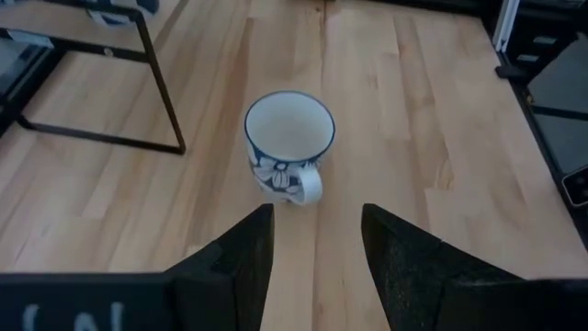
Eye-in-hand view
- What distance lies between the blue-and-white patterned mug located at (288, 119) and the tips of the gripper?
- 20.0 cm
